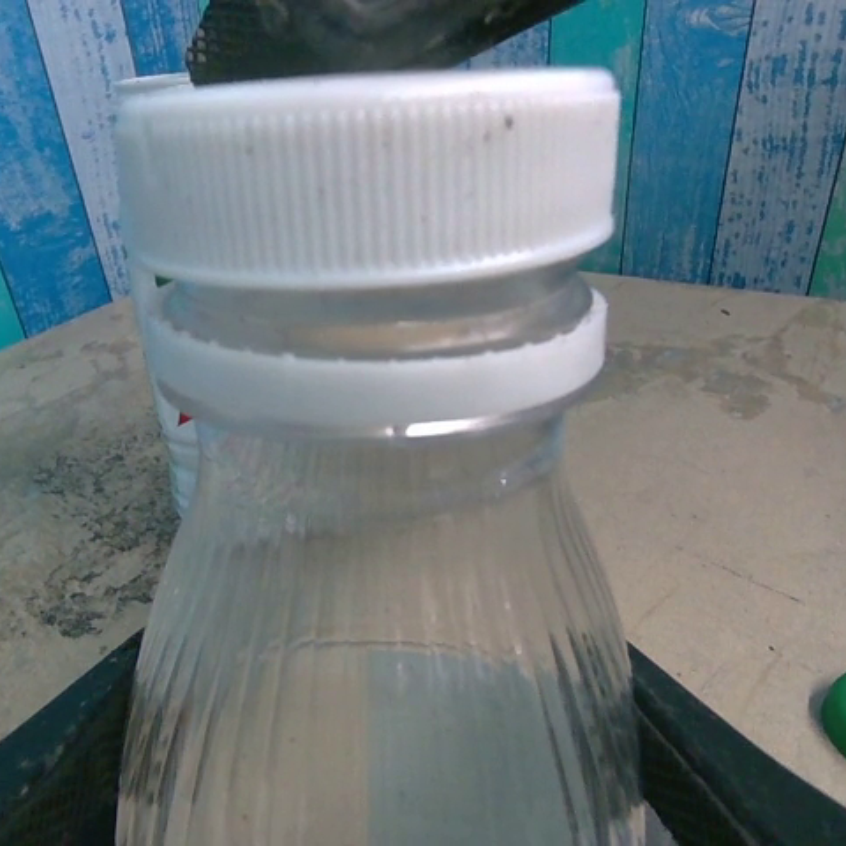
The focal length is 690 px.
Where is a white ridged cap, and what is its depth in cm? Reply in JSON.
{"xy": [441, 175], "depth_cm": 5.2}
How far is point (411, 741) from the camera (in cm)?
6.3
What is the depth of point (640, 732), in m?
0.071
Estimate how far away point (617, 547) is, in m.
0.309
